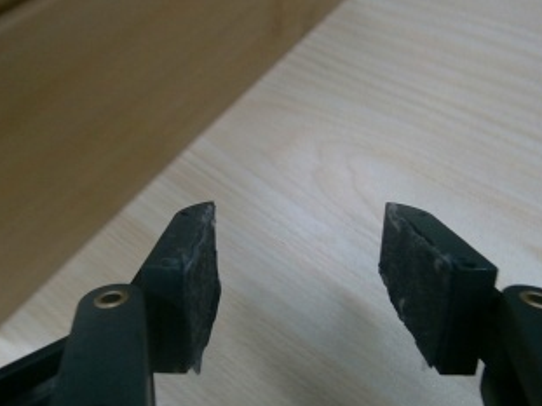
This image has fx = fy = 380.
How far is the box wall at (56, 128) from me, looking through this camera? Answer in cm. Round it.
About 10 cm

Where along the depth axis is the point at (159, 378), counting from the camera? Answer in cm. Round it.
About 11 cm

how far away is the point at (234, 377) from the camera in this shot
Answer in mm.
About 110 mm

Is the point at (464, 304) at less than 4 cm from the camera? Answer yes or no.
No

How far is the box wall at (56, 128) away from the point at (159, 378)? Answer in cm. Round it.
About 8 cm

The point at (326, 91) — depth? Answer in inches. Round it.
About 7 in

